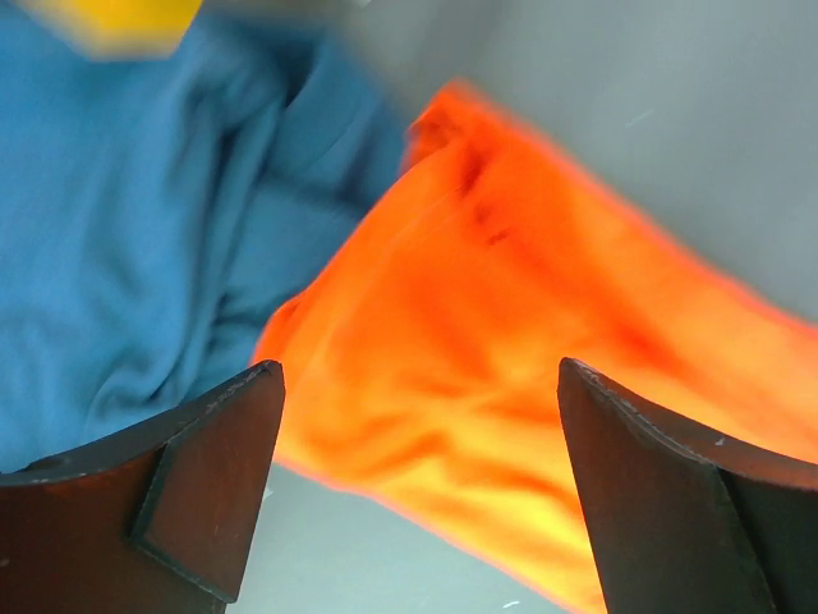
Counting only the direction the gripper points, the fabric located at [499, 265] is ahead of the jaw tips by 5.5 cm.
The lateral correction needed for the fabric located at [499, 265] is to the right.
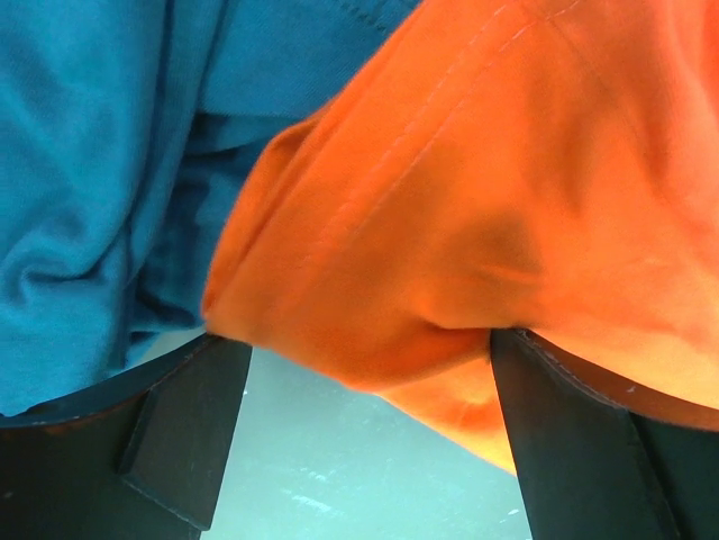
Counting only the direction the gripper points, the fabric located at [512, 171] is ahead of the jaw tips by 0.7 cm.
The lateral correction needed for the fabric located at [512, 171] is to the right.
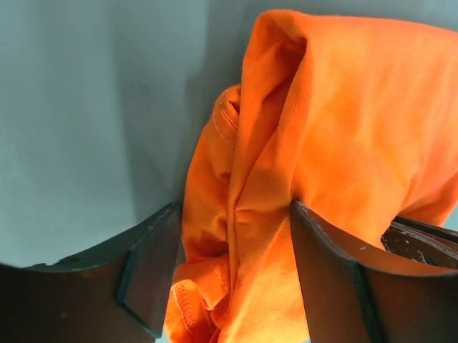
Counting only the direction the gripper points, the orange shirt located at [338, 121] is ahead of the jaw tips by 2.0 cm.
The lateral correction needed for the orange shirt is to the right.
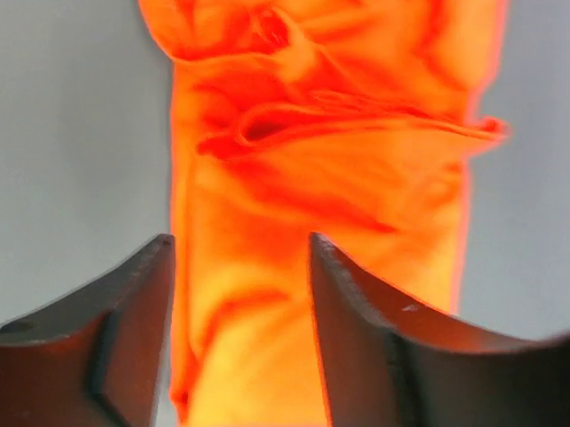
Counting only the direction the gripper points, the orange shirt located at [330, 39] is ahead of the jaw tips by 13.0 cm.
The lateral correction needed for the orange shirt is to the right.
